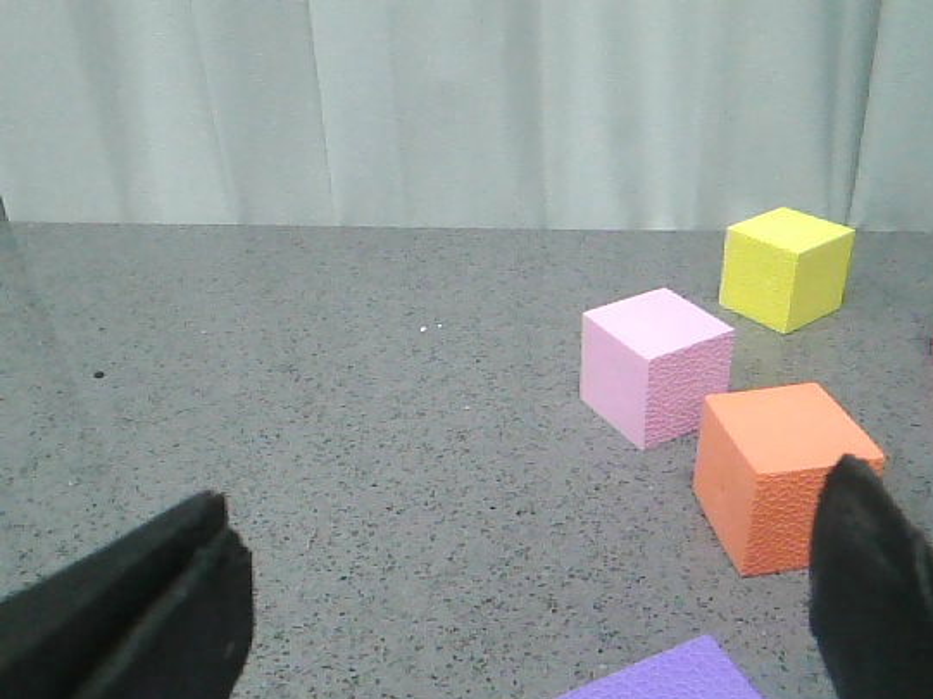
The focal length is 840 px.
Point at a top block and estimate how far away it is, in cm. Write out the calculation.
Location: (787, 258)
Opposite edges: (725, 258), (843, 282)
Size in the image = √((843 - 725)² + (282 - 258)²) = 120 px
Real size ≈ 8.3 cm
Depth = focal length · real size / size in the image = 840 · 8.3 / 120 = 58.1 cm
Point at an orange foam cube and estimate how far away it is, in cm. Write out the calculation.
Location: (768, 440)
Opposite edges: (778, 386), (800, 566)
Size in the image = √((800 - 778)² + (566 - 386)²) = 181 px
Real size ≈ 8.3 cm
Depth = focal length · real size / size in the image = 840 · 8.3 / 181 = 38.5 cm
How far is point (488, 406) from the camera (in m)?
0.504
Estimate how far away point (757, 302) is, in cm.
58.4
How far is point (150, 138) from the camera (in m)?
0.714
